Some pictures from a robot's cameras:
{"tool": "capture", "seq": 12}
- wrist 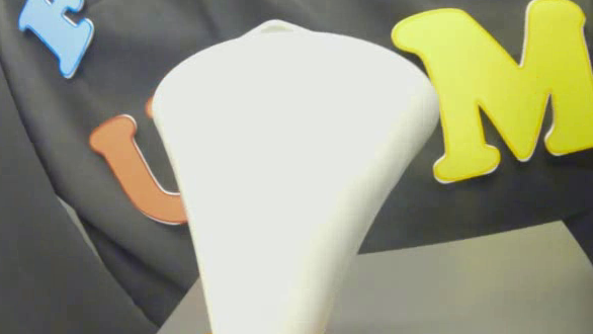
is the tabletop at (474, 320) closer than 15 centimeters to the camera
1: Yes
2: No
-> 2
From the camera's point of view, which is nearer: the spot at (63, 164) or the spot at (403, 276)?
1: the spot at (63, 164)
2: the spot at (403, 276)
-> 2
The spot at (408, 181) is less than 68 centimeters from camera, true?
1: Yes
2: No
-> 1
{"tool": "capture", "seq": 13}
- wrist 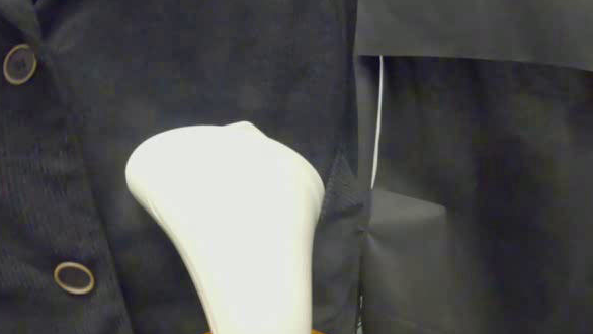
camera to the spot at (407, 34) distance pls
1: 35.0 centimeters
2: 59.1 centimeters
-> 2
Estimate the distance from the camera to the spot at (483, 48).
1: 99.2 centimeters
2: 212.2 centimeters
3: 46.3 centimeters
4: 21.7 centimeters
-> 3
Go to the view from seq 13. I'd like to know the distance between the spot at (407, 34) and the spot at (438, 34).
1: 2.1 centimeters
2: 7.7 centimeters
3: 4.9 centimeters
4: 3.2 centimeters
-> 2
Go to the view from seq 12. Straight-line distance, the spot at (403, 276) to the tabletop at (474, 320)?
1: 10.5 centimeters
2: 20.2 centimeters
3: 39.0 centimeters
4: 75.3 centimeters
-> 1
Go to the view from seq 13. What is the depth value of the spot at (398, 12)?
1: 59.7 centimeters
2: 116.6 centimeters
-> 1
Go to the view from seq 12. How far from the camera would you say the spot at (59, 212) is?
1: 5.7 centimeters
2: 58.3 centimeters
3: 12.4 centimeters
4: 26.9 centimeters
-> 2
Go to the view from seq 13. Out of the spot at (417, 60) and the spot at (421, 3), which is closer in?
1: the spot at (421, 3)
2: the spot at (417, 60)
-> 1
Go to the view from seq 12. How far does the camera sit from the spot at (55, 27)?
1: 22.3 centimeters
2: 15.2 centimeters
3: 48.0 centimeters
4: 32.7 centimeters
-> 3
